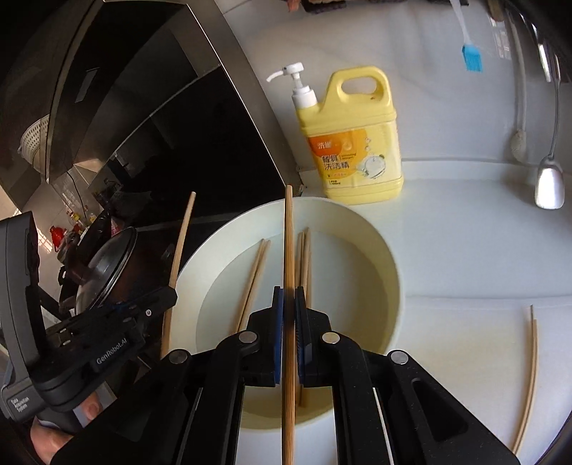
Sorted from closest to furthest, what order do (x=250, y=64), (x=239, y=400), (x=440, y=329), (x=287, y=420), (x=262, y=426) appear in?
(x=239, y=400) < (x=287, y=420) < (x=262, y=426) < (x=440, y=329) < (x=250, y=64)

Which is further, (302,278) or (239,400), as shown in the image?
(302,278)

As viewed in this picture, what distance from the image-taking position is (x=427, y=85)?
0.219m

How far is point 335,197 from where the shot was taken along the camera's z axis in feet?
1.154

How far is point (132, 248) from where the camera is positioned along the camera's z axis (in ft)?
0.852

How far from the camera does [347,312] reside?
0.747 ft

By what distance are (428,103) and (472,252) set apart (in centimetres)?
23.8

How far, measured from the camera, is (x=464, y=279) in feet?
0.667

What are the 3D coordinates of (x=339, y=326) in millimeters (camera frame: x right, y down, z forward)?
(56, 88, 220)

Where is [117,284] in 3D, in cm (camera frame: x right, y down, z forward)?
(-22.7, 5.3, 22.7)

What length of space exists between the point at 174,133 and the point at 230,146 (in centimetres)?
12.4

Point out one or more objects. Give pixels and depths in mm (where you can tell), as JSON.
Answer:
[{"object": "yellow dish-soap bottle", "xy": [353, 142], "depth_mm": 267}, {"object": "blue brush", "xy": [471, 57]}, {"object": "basin", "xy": [386, 258], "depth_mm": 204}, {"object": "white cutting board", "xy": [464, 343], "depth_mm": 155}, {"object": "spatula", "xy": [549, 178]}]

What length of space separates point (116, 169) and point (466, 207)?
0.844 metres

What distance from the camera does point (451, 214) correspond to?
0.884 feet

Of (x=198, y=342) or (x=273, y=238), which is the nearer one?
(x=198, y=342)

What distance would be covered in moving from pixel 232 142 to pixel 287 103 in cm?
11.9

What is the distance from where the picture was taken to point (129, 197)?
58.4 cm

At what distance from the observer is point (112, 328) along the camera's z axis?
91 millimetres
